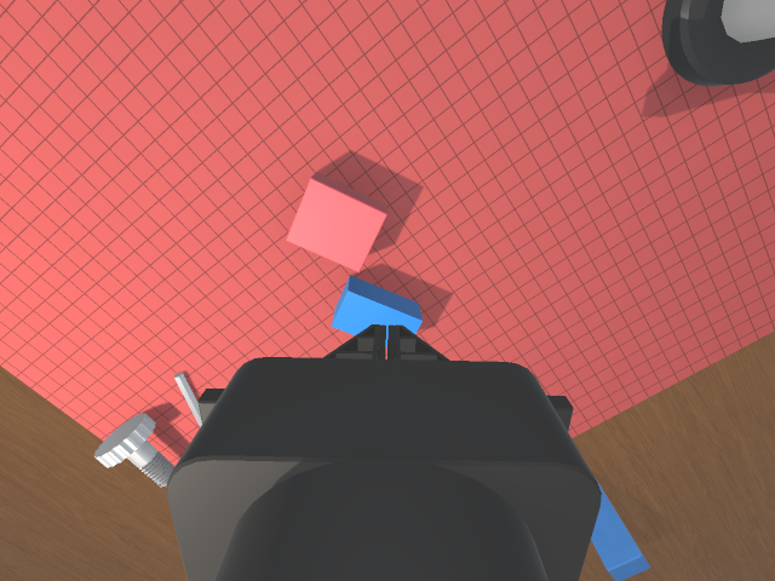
Distance the end effector must still advance to draw even with the block at 337,222, in mm? Format: JSON
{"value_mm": 139}
In the tool frame, what is the left/right and up/down move toward the hex key, in mm? Format: JSON Count left and up as positive.
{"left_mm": 178, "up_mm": -147}
Gripper frame: the bolt's up/down offset from the tool axis, in mm? Format: JSON Count up as positive.
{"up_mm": -177}
Horizontal and vertical move so the jaws point at the block at 337,222, in mm? Format: JSON Count left and up as positive.
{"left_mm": 35, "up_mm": 15}
Operator question: is the bolt to the gripper's left in this view? Format: JSON
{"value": true}
How far left or right should I steer the arm to line up with the block at 373,309, in mm? Format: JSON Use signs: + is left.
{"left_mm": 11}
Where is the point at 356,68 left-right relative to the gripper fingers, and how far, in mm? Format: JSON Positive means left.
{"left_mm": 22}
